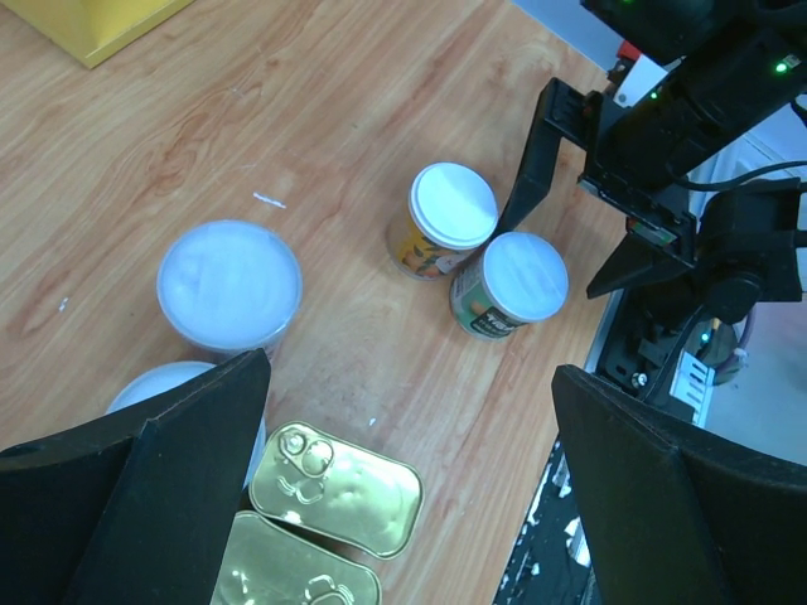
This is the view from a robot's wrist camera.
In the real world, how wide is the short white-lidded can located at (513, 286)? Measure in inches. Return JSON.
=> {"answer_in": 2.4}
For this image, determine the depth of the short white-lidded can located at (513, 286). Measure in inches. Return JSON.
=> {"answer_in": 13.5}
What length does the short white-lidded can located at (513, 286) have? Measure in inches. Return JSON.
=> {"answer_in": 3.5}
